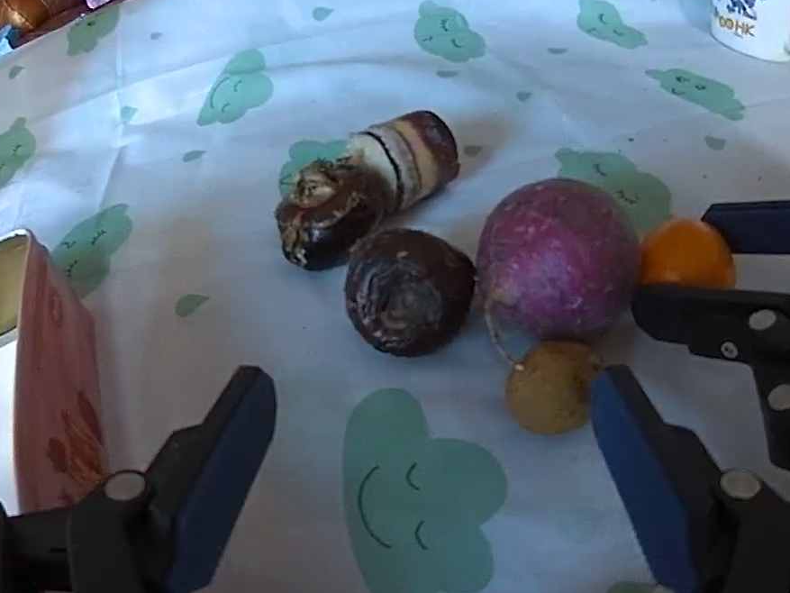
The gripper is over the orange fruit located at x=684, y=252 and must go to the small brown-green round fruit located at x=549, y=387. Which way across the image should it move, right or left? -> left
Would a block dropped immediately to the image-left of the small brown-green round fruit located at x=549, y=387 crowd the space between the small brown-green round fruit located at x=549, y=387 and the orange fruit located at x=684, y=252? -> no
